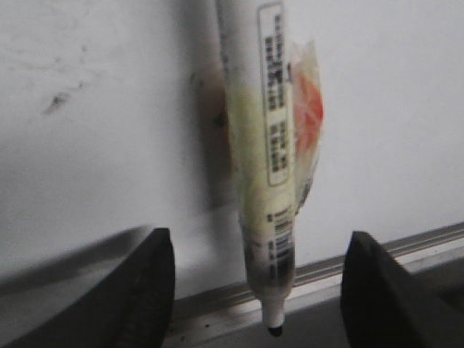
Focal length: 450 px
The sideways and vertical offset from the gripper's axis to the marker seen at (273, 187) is 0.3 cm to the right and 2.2 cm up.
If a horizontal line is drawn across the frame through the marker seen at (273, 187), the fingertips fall below it.
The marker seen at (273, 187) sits 10.7 cm from the camera.
